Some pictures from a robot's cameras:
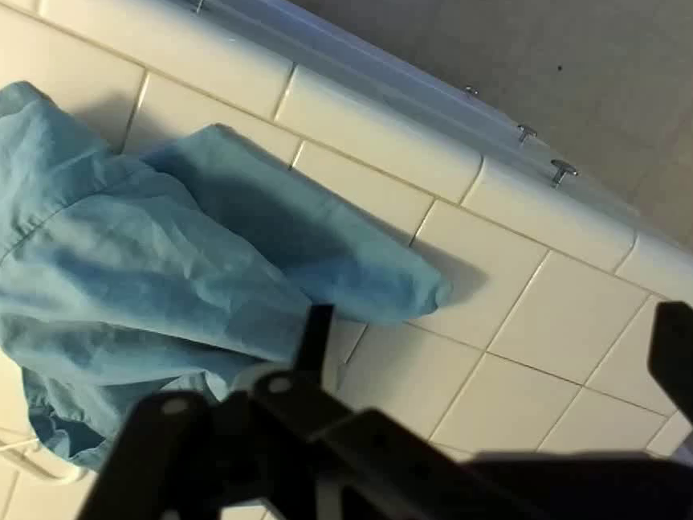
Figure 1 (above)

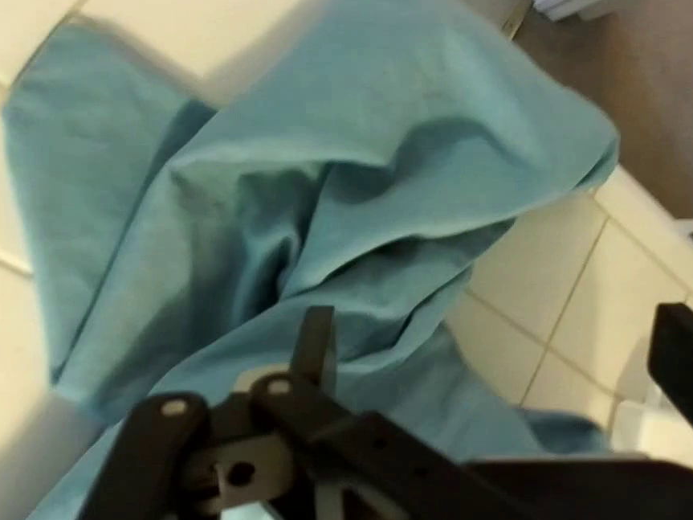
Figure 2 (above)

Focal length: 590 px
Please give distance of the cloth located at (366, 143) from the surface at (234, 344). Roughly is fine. 116 mm
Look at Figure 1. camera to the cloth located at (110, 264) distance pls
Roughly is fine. 379 mm
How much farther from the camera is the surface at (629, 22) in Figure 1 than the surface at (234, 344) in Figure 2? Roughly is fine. 1032 mm
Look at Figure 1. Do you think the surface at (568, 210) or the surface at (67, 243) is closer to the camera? The surface at (67, 243)
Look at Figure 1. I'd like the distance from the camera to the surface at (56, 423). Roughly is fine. 477 mm
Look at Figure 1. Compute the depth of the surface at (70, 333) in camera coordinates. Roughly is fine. 408 mm
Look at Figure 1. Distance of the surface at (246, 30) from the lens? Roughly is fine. 416 mm
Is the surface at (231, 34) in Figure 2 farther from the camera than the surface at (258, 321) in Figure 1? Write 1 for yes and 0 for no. 0
